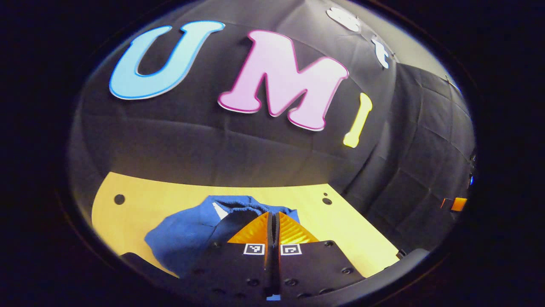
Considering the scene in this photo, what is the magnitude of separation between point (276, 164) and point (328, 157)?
9.82 inches

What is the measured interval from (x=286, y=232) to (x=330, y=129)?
0.478 metres

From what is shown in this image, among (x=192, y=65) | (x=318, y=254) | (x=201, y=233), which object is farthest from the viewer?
(x=201, y=233)

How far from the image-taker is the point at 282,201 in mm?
503

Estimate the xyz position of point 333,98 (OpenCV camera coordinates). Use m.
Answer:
(0.215, -0.239, 0.408)

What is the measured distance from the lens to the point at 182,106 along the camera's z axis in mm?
270

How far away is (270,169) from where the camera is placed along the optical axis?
50.6 cm

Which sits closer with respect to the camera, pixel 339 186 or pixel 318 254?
pixel 318 254

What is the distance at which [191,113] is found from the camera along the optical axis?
29.2cm

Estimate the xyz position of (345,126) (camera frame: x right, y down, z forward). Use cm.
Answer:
(30.9, -15.0, 50.6)

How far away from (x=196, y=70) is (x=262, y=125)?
0.263 metres

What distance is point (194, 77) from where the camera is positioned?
24.0 cm

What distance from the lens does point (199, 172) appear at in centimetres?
41.0

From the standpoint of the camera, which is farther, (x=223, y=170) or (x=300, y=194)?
(x=300, y=194)

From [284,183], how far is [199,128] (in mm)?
418

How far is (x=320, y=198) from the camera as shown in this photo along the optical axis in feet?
1.894

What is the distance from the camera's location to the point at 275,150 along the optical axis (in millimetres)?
462

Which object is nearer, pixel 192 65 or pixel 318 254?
pixel 318 254

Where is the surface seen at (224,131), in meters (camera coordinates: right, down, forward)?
(-0.135, -0.083, 0.360)

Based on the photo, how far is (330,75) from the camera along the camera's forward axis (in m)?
0.356

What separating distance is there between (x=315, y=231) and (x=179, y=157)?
0.511 metres

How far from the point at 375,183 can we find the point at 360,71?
84.7cm

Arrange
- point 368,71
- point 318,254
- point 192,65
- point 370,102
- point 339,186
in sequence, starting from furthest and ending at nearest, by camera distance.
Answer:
1. point 339,186
2. point 370,102
3. point 368,71
4. point 192,65
5. point 318,254
